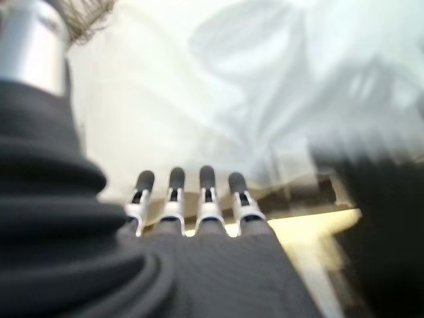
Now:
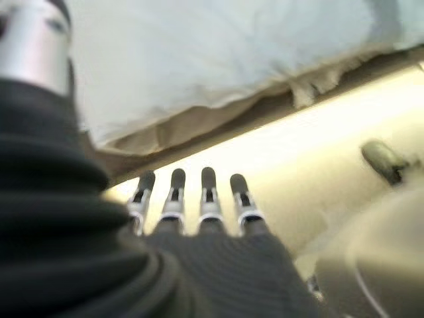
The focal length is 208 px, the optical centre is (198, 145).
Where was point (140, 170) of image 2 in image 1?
hidden
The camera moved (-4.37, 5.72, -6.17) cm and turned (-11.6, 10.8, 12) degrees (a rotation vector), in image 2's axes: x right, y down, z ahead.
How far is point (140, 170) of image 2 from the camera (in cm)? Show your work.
In image 1: hidden, so can't triangulate
Depth ≈ 56.7 cm
